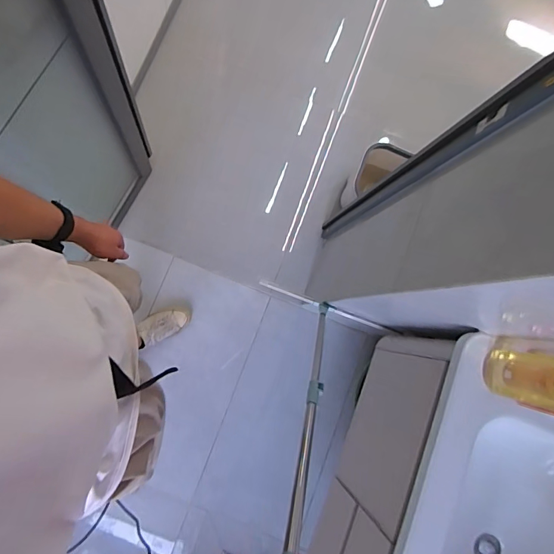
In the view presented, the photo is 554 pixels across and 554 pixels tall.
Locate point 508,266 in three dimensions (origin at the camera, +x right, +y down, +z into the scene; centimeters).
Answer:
(28.6, -1.6, 55.4)

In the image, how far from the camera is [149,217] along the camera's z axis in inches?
67.43

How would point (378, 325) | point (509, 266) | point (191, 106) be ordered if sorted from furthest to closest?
point (191, 106) > point (378, 325) > point (509, 266)

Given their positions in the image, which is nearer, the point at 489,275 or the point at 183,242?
the point at 489,275

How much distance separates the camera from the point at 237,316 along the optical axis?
5.694 feet

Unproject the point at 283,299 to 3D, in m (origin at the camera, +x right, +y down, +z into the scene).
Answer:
(0.016, 0.087, 1.715)

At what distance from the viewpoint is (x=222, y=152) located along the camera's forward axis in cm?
195.3

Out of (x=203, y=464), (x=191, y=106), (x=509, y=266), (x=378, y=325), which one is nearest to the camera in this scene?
(x=509, y=266)

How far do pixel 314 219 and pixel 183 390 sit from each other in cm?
93.7

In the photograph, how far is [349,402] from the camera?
1638 mm

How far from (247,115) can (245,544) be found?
1.854 meters

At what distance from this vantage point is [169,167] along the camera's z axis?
73.37 inches

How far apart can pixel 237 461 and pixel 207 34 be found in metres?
2.008

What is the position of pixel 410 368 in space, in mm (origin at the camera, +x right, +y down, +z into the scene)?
(468, 325, 1574)

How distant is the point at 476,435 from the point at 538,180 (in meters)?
0.600

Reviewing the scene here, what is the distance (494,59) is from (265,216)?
4.502 feet

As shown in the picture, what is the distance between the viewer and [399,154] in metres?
1.563

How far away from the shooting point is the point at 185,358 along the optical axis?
1748 millimetres

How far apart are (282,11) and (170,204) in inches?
44.95

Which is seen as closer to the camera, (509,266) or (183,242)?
(509,266)

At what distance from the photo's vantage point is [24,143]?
74.9 centimetres

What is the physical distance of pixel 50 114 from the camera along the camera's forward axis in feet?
2.543

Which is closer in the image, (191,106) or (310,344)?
(310,344)
